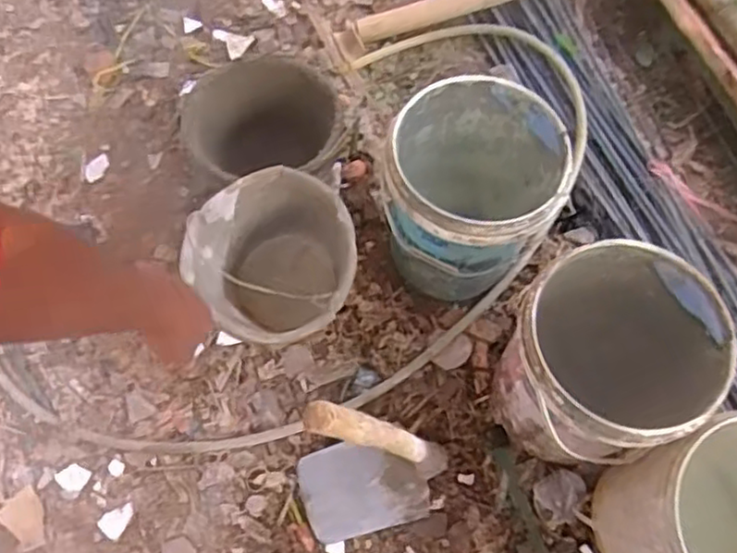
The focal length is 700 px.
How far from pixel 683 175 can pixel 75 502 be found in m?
1.409

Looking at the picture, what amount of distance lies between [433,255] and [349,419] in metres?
0.591

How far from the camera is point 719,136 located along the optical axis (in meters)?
1.573

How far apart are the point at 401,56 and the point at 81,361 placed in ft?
3.257

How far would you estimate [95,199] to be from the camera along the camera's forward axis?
1.520m

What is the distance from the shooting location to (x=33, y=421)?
1.318m

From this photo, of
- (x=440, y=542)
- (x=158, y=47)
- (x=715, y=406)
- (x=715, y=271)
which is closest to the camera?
(x=715, y=406)

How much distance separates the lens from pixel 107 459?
4.232 feet

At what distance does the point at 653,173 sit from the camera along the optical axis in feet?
4.758

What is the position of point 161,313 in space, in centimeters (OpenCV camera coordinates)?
(-17.6, 3.2, 59.2)

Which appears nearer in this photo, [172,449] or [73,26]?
[172,449]

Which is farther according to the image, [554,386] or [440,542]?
[440,542]

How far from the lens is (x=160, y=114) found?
1.566m

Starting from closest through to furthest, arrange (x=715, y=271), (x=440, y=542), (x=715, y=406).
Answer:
(x=715, y=406) → (x=440, y=542) → (x=715, y=271)

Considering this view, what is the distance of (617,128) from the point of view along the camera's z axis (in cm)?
154.7

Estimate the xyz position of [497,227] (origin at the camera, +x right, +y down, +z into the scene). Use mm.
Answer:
(208, -79, 1118)

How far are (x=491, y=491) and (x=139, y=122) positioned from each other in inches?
42.69

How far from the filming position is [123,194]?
152.3 cm

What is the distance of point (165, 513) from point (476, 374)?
63.1 centimetres

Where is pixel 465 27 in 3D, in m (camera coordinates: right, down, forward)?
(0.235, -0.603, 1.686)

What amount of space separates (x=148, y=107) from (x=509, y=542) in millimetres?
1189

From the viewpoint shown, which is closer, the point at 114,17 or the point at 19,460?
the point at 19,460

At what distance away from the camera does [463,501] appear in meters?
1.269
